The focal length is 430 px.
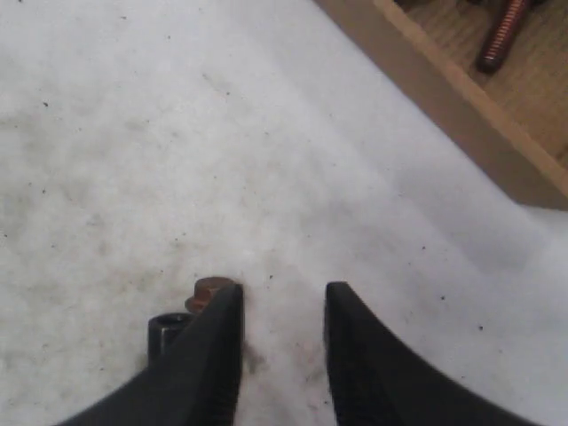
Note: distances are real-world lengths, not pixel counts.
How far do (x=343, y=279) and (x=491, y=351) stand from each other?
0.064 meters

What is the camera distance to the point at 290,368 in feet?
0.558

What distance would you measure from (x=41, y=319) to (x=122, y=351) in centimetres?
3.3

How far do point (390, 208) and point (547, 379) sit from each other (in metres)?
0.091

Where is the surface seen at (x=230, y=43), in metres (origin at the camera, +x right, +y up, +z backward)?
(-0.021, 0.059, -0.171)

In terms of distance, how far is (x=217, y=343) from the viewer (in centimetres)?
8.4

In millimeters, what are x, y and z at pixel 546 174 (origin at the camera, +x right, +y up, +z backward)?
(80, 6, -135)

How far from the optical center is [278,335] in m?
0.170

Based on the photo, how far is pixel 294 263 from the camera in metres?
0.170

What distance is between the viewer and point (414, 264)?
17.2cm

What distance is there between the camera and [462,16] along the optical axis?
0.560 ft

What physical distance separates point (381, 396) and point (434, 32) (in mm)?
145

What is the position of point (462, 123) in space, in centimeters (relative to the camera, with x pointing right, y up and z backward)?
(6.1, 2.4, -15.0)

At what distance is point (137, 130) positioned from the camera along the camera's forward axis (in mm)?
169

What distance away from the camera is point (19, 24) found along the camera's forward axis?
16.8 cm

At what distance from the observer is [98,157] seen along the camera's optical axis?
0.169m

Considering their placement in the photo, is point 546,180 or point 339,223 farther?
point 339,223

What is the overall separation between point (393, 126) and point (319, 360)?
96 millimetres

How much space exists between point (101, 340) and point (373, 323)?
0.119 metres

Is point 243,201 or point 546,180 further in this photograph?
point 243,201
